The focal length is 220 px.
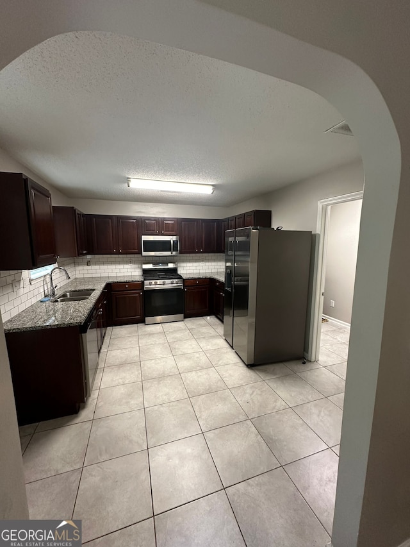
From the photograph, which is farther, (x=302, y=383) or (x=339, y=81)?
(x=302, y=383)

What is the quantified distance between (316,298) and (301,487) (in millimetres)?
1979

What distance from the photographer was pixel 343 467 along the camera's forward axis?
3.48ft

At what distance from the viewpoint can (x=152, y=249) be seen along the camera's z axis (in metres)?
4.38

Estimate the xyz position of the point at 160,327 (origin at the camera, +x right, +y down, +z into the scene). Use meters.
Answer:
(-0.86, 1.04, 4.15)

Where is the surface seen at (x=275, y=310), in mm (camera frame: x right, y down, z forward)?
(913, 483, 2801)

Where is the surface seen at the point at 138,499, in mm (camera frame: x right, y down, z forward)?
(-420, 1429, 1364)

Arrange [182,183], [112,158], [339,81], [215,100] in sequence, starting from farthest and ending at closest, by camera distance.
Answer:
[182,183] > [112,158] > [215,100] > [339,81]

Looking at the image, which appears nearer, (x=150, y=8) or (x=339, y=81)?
(x=150, y=8)

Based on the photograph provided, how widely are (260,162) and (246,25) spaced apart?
185cm

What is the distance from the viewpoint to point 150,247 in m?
4.36

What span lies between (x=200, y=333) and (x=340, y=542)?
9.54 ft

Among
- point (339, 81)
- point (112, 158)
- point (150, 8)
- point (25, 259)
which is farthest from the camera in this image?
point (112, 158)

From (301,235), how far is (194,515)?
108 inches

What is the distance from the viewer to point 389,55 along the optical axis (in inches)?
28.6

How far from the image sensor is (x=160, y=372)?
8.84 feet

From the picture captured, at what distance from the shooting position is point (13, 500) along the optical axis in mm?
747

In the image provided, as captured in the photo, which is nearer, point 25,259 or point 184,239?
point 25,259

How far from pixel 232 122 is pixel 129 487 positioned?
8.58 feet

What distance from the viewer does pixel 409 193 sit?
2.61 feet

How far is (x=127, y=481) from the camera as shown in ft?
4.79

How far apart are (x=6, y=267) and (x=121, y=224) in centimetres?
271

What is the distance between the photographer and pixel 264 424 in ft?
6.30
